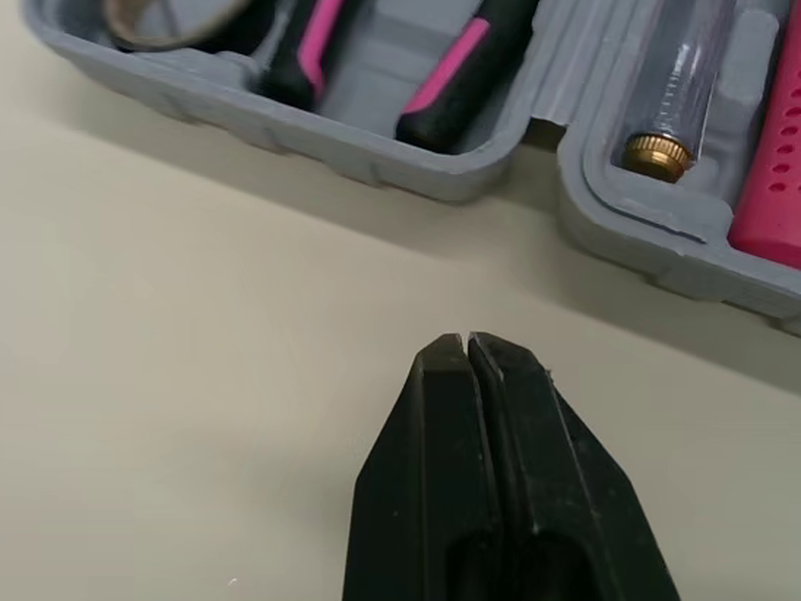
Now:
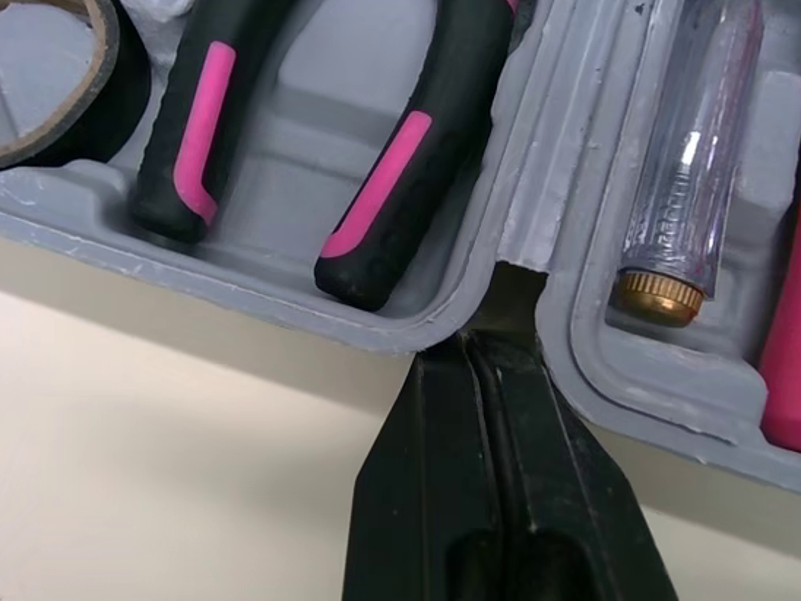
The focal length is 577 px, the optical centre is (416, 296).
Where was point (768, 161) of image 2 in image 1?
[743, 71]
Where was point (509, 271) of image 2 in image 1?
[540, 129]
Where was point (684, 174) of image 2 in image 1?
[677, 72]
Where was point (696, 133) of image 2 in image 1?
[687, 45]
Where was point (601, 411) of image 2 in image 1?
[605, 216]
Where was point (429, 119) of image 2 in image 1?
[487, 24]
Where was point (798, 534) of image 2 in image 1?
[767, 359]
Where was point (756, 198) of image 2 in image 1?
[733, 95]
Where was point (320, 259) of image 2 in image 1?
[402, 116]
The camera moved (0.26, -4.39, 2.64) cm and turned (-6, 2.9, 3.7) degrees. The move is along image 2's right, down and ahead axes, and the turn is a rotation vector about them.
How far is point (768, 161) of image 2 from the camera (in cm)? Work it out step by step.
Same point in image 1: (743, 71)
Lens distortion: small
With the camera's turn undone = (743, 71) rotated by (6, -2.9, -3.7) degrees = (703, -15)
Shift in y = -15 − 161 = -176 px
Pixels from centre = -15 − 296 = -311 px
Depth = (focal length × move down − pixels from centre × move ahead) / shift = (577 × (-4.39) − (-311) × 2.64) / (-176) = (-2533.03 − (-821.04)) / (-176) = -1711.99 / (-176) = 9.7 cm
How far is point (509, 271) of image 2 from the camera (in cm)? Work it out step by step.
Same point in image 1: (540, 129)
Lens distortion: small
With the camera's turn undone = (540, 129) rotated by (6, -2.9, -3.7) degrees = (501, 56)
Shift in y = 56 − 271 = -215 px
Pixels from centre = 56 − 296 = -240 px
Depth = (focal length × move down − pixels from centre × move ahead) / shift = (577 × (-4.39) − (-240) × 2.64) / (-215) = (-2533.03 − (-633.6)) / (-215) = -1899.43 / (-215) = 8.8 cm
